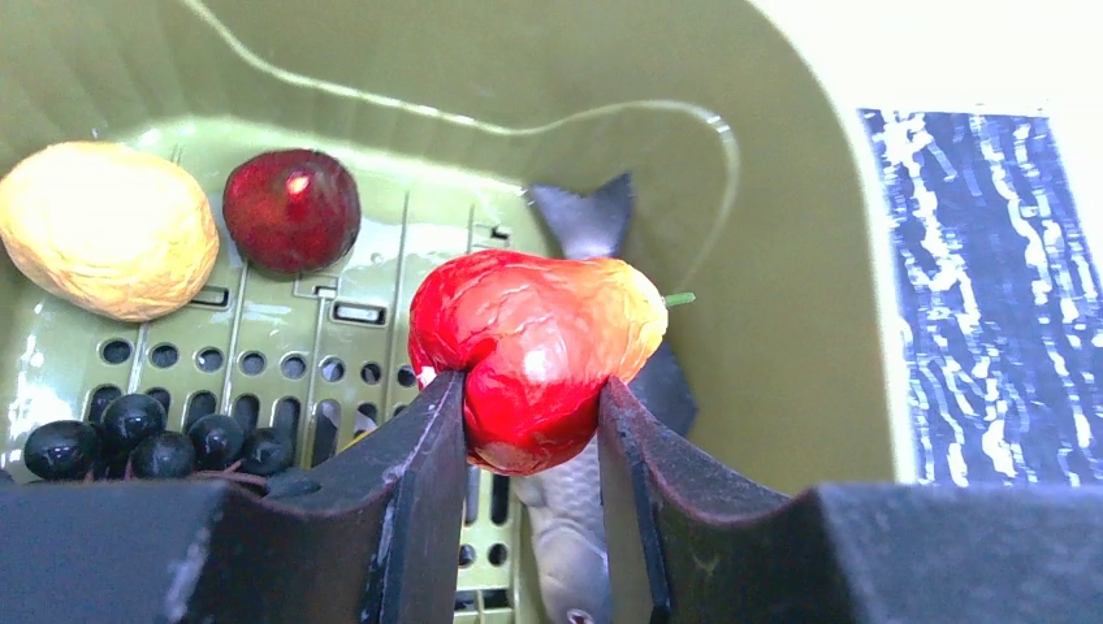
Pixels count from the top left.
[INFO] the dark red round fruit at pixel <290, 208> aperture needed: 4.9 centimeters.
[INFO] line length the olive-green bin at pixel <585, 78> to the red-orange fruit at pixel <533, 325>: 12.6 centimeters.
[INFO] the dark red round fruit at pixel <290, 208> to the grey fish at pixel <572, 546> dist: 16.8 centimeters.
[INFO] the red-orange fruit at pixel <533, 325>/the dark red round fruit at pixel <290, 208> farther from lens: The dark red round fruit.
